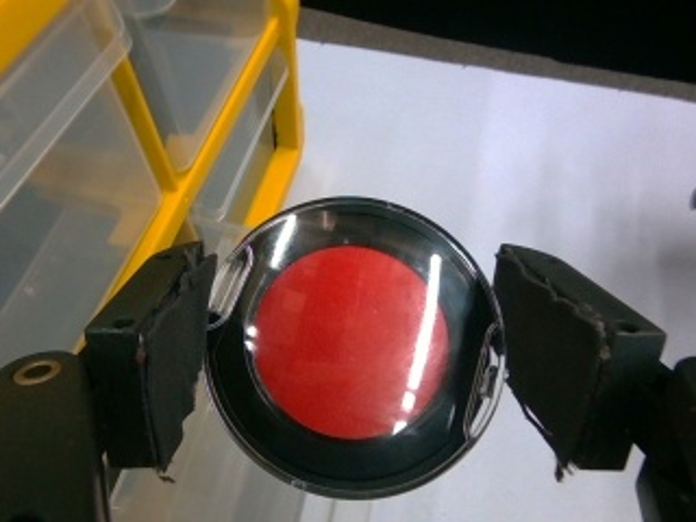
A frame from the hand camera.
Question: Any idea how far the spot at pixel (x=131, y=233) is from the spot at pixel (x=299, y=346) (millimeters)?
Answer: 112

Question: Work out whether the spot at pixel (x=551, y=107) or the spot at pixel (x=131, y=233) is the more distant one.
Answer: spot at pixel (x=551, y=107)

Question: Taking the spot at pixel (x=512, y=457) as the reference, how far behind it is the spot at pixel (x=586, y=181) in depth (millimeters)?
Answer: 99

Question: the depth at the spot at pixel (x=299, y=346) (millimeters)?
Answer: 81

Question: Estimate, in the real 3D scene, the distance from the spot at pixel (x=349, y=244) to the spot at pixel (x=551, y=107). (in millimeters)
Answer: 362

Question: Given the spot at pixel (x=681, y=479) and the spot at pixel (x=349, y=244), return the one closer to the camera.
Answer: spot at pixel (x=681, y=479)

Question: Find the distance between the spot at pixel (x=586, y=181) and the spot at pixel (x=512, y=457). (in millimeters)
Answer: 206

